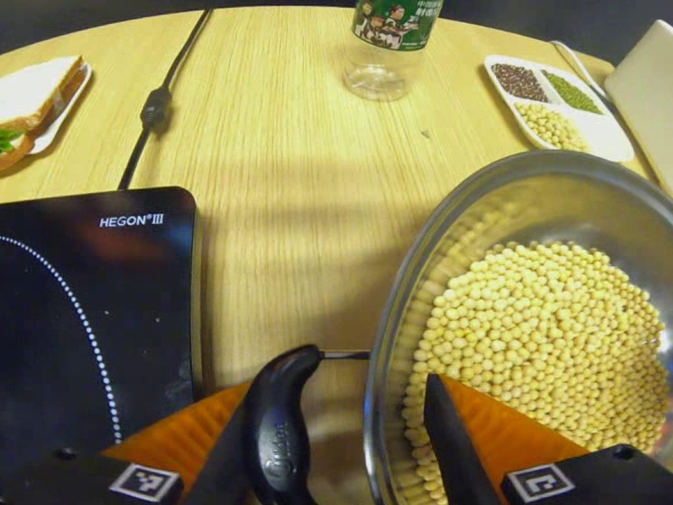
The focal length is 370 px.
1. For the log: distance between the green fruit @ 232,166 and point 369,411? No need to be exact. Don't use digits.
no green fruit visible
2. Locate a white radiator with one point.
not in view
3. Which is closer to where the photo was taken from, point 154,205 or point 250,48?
point 154,205
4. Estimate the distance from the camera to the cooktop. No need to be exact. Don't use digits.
twelve centimetres
